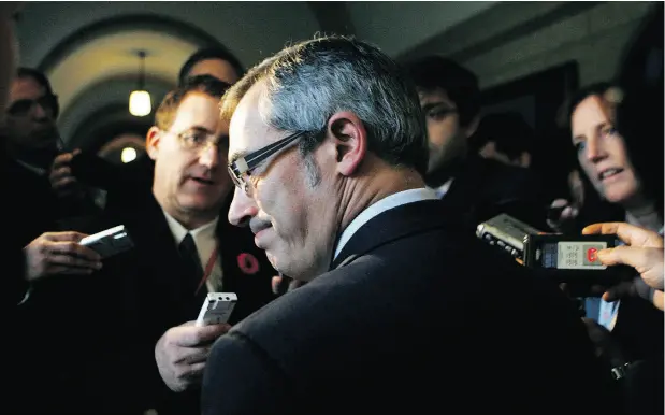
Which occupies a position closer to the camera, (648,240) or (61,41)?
(648,240)

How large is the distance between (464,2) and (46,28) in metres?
0.93

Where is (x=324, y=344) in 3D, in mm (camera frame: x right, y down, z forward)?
(-6, 101, 540)

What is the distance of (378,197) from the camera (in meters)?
0.75

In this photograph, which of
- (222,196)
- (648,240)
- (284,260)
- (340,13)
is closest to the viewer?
(284,260)

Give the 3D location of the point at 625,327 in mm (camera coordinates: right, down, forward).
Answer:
(524, 214, 1300)

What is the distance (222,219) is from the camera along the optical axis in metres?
1.38

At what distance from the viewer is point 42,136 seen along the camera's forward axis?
137 cm

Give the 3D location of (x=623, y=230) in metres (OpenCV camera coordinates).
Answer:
(0.47, 0.04, 1.18)

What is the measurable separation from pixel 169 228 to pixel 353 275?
827 millimetres

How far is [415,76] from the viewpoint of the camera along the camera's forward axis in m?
1.63

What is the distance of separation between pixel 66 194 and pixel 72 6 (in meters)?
0.46

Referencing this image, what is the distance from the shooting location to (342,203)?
2.47 ft

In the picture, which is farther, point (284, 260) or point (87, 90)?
point (87, 90)

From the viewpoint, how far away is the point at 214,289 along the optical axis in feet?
4.35

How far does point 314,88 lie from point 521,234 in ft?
1.96

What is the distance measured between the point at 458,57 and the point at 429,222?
3.71ft

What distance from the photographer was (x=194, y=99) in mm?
1381

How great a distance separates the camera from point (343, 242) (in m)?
0.74

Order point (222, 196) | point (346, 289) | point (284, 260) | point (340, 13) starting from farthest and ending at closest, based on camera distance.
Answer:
point (340, 13), point (222, 196), point (284, 260), point (346, 289)

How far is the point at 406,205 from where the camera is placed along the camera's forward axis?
27.2 inches

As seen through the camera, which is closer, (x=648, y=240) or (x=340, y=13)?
(x=648, y=240)

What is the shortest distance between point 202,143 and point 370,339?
0.87 meters
